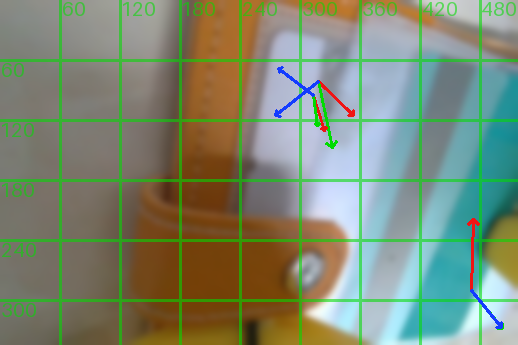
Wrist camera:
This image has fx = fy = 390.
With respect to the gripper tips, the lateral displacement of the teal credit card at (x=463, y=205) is 6 centimeters to the right.
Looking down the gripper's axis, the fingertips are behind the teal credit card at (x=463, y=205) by 3 centimeters.
